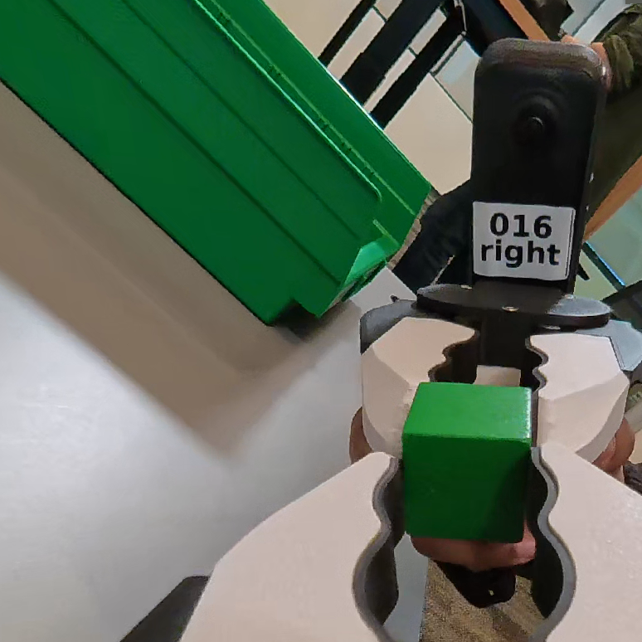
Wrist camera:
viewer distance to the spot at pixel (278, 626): 0.080m.
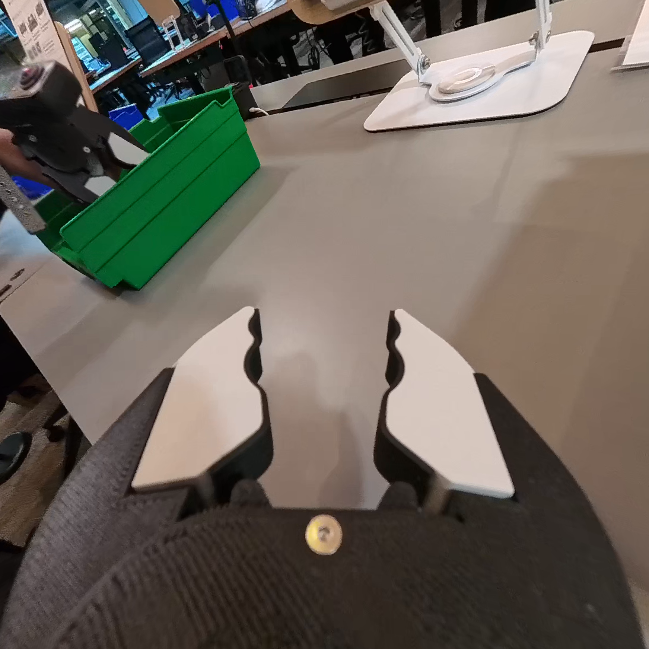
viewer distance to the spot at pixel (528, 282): 0.198m.
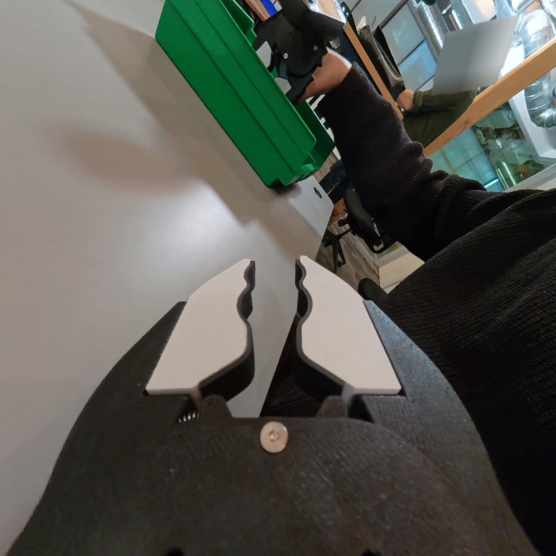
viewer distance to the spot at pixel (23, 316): 0.107m.
